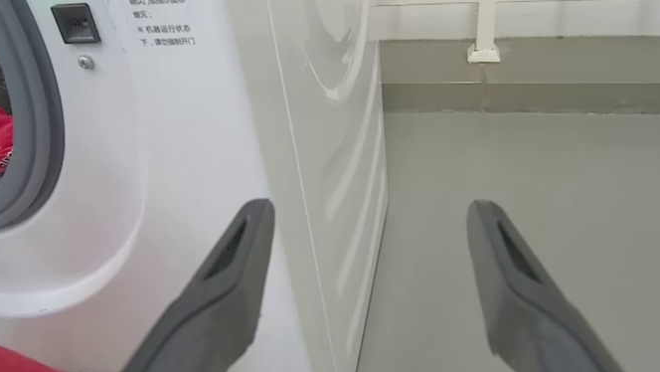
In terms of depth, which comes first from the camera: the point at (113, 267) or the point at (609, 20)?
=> the point at (113, 267)
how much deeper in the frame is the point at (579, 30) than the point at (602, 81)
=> Roughly 213mm farther from the camera.
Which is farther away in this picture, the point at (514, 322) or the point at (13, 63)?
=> The point at (13, 63) is more distant.
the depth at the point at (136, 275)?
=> Maybe 374mm.
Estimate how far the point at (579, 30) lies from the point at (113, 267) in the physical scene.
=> Roughly 1283mm.
